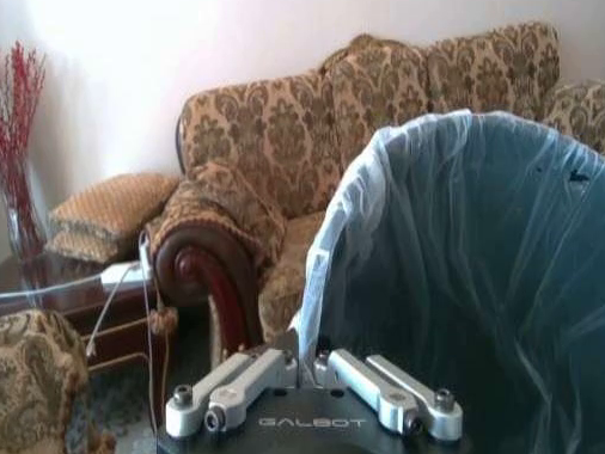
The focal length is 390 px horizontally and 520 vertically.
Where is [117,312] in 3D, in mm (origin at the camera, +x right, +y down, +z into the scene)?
(-655, 226, 1333)

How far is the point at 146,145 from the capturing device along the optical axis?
204.1 centimetres

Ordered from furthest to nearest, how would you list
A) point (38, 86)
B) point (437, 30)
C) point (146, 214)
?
point (437, 30)
point (38, 86)
point (146, 214)

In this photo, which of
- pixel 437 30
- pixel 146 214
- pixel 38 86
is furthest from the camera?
pixel 437 30

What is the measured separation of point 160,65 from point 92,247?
0.833 metres

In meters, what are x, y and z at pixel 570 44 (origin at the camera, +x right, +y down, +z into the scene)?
(1.720, -0.881, 2.561)

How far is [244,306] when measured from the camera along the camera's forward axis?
4.441 feet

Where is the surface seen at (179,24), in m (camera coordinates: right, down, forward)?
(-0.648, -0.801, 1.981)

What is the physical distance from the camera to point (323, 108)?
194.1 cm

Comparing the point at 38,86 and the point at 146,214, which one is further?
the point at 38,86

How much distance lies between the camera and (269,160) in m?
1.862

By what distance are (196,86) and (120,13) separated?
1.511 ft

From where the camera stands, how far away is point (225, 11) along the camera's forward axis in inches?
79.74

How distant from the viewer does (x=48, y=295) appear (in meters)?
1.412

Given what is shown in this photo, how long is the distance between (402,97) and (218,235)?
47.06 inches

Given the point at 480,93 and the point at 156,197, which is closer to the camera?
the point at 156,197

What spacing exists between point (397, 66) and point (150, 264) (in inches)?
56.20

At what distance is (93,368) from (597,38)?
3.203 m

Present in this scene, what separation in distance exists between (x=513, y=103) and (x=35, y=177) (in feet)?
8.339

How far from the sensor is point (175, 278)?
1.276 m

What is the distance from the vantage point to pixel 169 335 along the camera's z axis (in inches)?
51.95

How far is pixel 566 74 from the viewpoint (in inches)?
101.32
